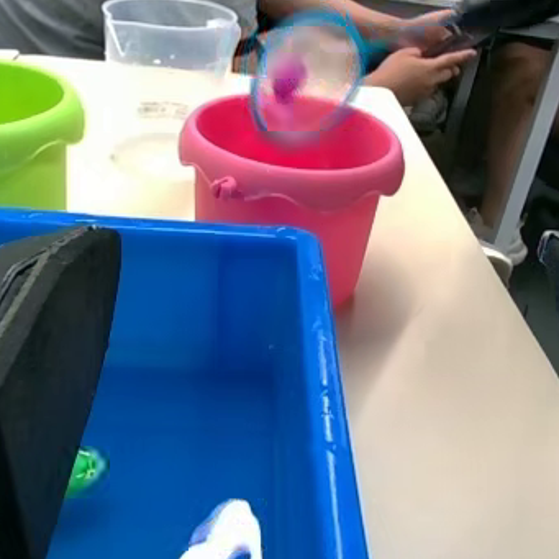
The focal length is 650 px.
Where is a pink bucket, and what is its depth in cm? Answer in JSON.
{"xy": [322, 186], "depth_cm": 29.9}
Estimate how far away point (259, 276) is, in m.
0.275
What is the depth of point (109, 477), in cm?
23.5
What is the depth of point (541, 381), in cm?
33.5
